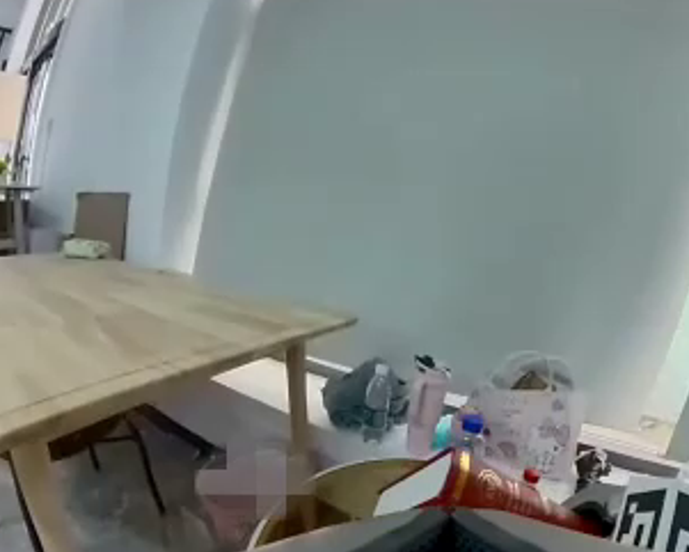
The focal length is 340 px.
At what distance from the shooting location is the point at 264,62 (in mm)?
1286

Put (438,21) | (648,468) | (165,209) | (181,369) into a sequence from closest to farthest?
1. (181,369)
2. (648,468)
3. (438,21)
4. (165,209)

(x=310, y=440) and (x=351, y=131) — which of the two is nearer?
(x=310, y=440)

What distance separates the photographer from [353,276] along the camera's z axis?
1.11 meters

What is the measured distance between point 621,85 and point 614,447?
1.05 meters

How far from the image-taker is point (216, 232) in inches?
55.90

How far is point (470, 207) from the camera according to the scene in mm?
921

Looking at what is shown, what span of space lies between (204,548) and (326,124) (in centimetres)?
136.9

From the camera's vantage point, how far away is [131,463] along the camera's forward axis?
4.011 ft

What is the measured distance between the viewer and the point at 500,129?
0.87 metres

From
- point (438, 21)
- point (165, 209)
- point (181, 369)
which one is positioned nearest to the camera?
point (181, 369)

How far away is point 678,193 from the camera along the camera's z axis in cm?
62.9

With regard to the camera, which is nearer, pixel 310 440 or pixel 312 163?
pixel 310 440

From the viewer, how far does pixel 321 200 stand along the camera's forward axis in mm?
1162

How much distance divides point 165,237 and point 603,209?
1463mm

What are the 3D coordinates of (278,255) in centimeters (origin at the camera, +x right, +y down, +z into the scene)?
(-23.3, -7.3, 126.4)

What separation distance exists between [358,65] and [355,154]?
304 millimetres

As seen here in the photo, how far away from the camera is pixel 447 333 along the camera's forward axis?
3.174 feet

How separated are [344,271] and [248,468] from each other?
64.1 centimetres

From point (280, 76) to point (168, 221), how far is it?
0.66 meters

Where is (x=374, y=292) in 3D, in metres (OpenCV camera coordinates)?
(0.090, 0.049, 1.081)

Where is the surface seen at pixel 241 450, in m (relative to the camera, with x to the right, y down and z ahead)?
(-0.393, 0.600, 1.167)
